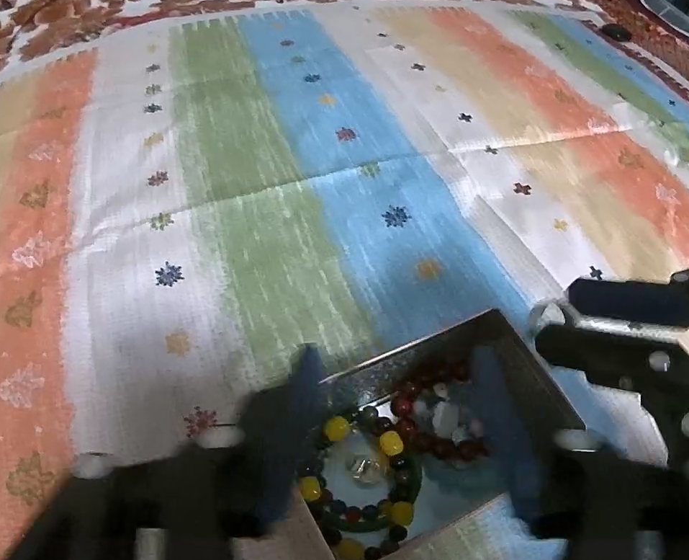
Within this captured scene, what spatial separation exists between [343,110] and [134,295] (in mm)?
290

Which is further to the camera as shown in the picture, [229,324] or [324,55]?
[324,55]

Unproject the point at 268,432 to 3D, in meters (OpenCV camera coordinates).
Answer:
(-0.016, 0.032, 0.087)

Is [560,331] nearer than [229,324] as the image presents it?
Yes

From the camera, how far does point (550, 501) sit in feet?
0.22

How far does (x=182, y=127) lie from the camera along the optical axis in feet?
1.40

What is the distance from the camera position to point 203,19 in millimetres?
590

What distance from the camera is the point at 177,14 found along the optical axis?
0.60 metres

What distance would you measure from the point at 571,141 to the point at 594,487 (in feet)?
1.65

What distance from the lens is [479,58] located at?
56.5 centimetres

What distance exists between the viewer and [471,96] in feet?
1.62

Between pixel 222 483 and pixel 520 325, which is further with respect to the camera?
pixel 520 325

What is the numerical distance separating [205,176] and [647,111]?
2.112 feet

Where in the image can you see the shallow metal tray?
(543,385)

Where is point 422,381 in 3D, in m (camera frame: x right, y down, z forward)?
(0.047, 0.063, 0.264)

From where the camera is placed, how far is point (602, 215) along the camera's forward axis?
390 millimetres

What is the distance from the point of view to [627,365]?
117 mm

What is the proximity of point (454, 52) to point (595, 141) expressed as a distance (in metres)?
0.24
